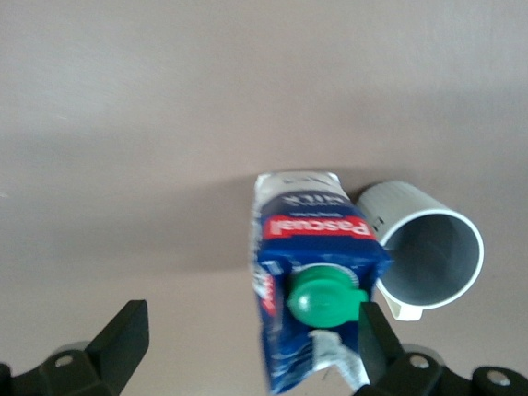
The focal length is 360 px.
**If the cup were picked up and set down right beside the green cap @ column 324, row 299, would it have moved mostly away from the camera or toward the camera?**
toward the camera

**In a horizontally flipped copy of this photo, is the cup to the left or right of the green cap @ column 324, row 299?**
left

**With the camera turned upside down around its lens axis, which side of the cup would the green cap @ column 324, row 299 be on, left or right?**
right

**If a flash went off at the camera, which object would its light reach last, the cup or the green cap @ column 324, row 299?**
the cup

